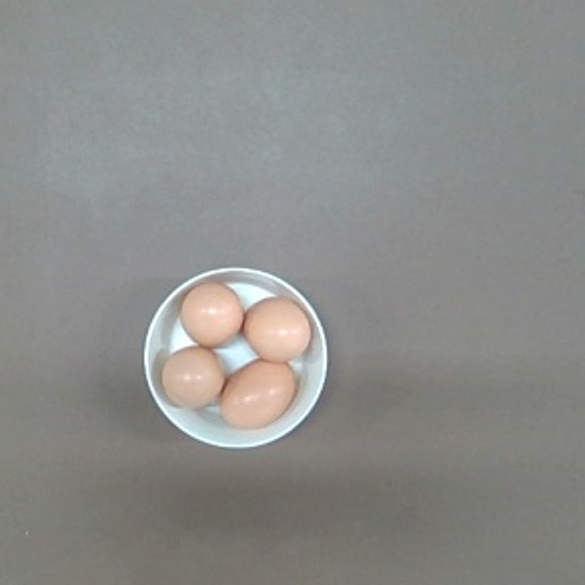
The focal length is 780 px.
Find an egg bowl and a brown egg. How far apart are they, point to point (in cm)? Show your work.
Egg bowl: at (251, 283), depth ≈ 52.2 cm
Brown egg: at (259, 391), depth ≈ 50.5 cm
Gap across the image ≈ 7.2 cm
Depth gap = 52.2 − 50.5 = 1.7 cm
Total distance = √(gap across the image² + depth gap²) = √(7.2² + 1.7²) = 7.4 cm
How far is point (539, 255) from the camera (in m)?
0.529
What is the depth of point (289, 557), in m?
0.569
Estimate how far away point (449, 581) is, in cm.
56.4
